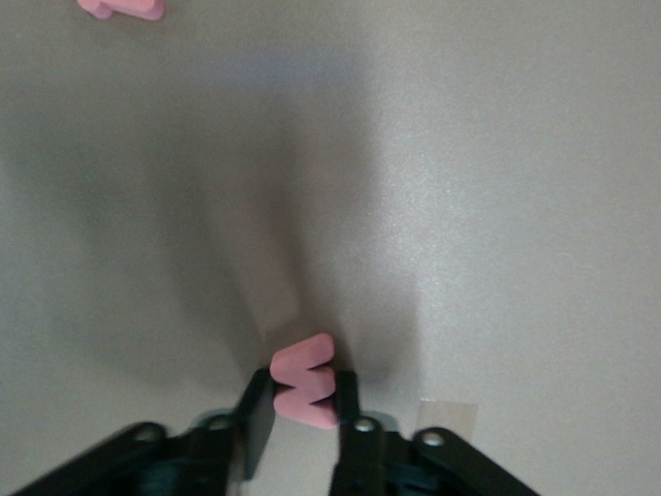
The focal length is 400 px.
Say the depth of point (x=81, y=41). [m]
0.132

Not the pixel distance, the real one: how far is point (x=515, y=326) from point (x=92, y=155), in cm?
16.8

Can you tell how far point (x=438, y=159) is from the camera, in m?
0.143

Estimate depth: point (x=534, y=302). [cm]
15.4

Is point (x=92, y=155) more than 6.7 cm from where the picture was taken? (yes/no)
yes

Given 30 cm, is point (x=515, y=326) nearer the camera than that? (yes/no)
yes

